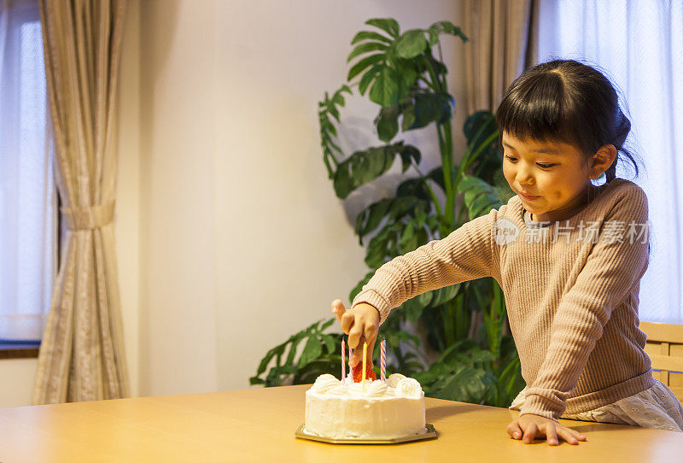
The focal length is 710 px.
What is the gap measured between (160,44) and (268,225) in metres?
0.98

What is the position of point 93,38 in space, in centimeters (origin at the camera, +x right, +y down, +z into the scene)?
(-109, -85, 312)

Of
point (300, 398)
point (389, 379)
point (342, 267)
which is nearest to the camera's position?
point (389, 379)

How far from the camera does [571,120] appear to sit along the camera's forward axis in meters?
1.08

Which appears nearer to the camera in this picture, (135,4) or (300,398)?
(300,398)

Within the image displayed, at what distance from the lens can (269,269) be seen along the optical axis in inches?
109

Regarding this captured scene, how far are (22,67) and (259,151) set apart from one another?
1.19 m

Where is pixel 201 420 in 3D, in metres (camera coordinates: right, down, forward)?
(-0.22, 0.30, 1.13)

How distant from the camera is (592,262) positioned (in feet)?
3.57

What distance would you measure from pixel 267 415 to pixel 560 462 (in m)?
0.50

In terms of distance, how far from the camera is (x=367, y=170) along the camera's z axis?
2773 millimetres

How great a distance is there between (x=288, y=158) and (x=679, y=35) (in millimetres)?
1524

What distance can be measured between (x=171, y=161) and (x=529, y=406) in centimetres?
228

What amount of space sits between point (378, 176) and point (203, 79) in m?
0.78

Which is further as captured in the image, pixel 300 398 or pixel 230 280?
pixel 230 280

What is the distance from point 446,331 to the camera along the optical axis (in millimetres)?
2961

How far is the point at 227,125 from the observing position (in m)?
2.70

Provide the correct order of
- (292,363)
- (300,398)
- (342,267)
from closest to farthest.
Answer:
(300,398)
(292,363)
(342,267)

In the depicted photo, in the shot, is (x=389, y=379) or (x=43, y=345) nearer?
(x=389, y=379)

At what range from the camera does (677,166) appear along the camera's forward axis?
259 centimetres

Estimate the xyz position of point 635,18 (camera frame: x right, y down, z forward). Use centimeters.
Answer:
(112, -81, 272)

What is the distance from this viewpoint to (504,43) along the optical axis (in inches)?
126

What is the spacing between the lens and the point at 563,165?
109 centimetres
